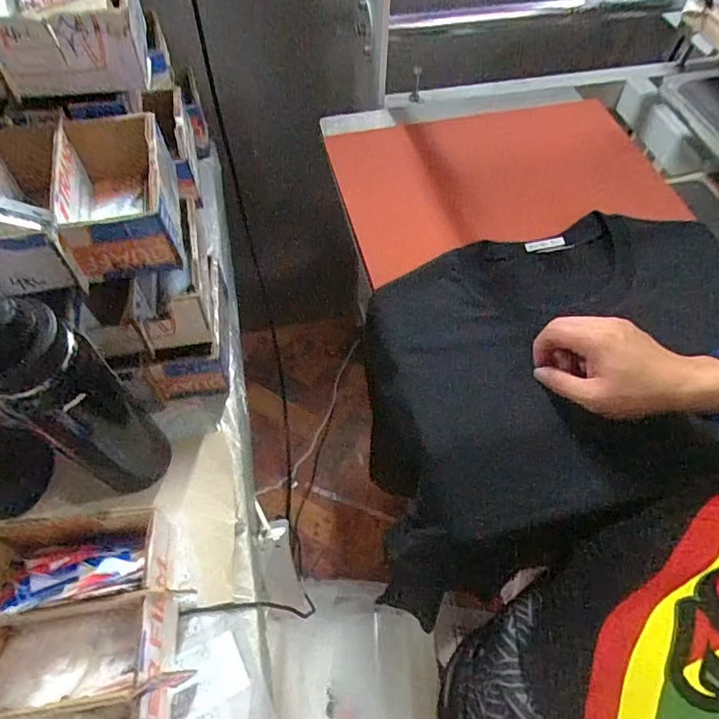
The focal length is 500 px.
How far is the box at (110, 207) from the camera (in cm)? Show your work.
Edges: (117, 116), (117, 275)
Actual size ≈ 15.7 cm
Size in pixels = 275 - 116 = 159 px
Distance from the camera = focal length × actual size / size in pixels = 500 × 15.7 / 159 = 49.4 cm
